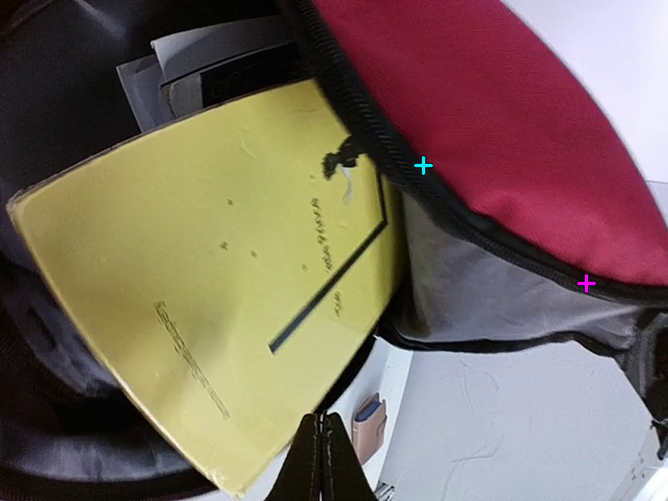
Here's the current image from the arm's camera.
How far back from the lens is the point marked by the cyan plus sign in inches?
4.0

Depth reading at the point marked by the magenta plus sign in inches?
4.1

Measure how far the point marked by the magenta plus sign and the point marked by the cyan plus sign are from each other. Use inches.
3.0

